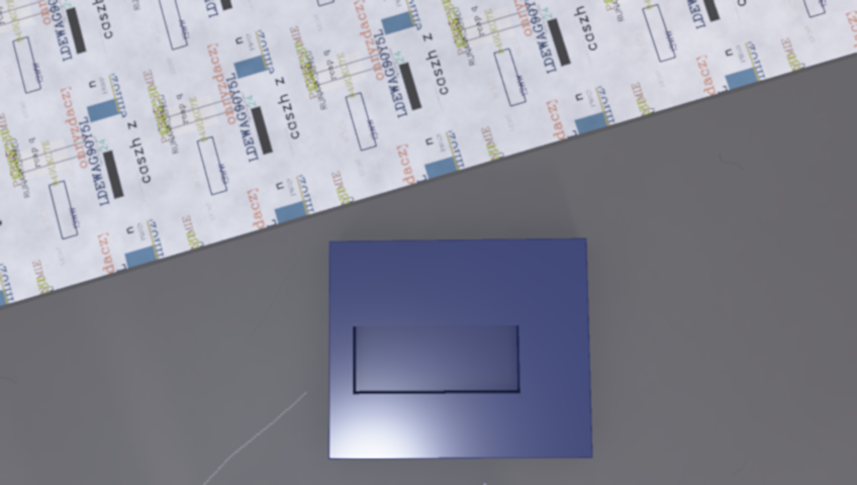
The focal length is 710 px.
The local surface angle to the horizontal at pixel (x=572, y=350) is 0°.
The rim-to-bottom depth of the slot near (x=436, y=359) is 0.4 in.
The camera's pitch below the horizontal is 85°.
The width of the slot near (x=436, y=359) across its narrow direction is 0.9 in.
